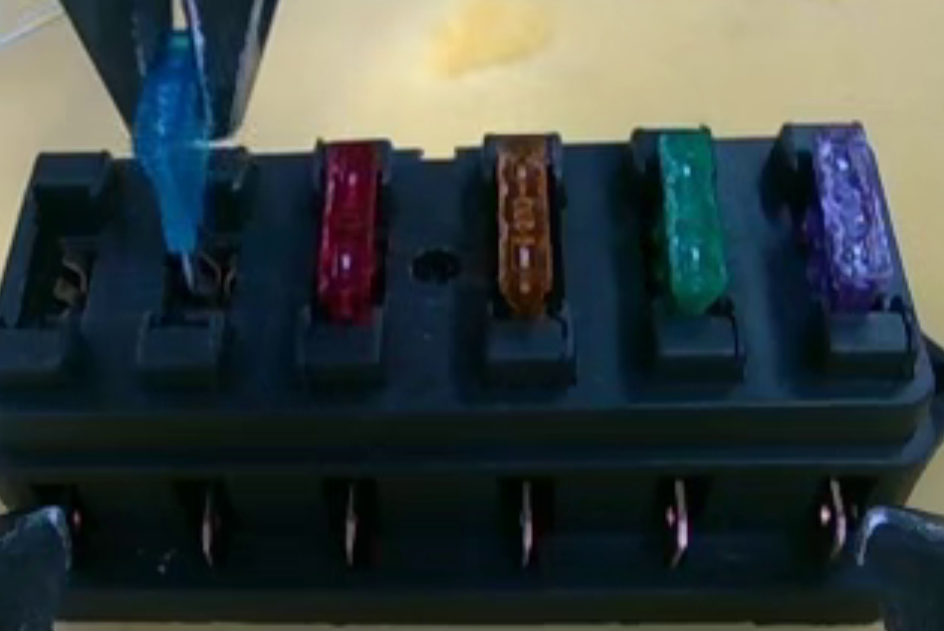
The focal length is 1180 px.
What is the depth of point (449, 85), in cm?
18.1
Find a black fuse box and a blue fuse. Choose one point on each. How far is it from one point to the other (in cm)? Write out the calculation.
Black fuse box: at (264, 459), depth ≈ 11.7 cm
Blue fuse: at (168, 121), depth ≈ 10.8 cm
Difference across the image ≈ 3.2 cm
Depth difference = 11.7 − 10.8 = 0.9 cm
Total distance = √(difference across the image² + depth difference²) = √(3.2² + 0.9²) = 3.3 cm
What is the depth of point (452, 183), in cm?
12.9
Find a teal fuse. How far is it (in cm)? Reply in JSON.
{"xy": [688, 246], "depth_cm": 11.6}
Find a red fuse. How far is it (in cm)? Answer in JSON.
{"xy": [348, 216], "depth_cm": 12.1}
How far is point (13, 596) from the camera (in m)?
0.09
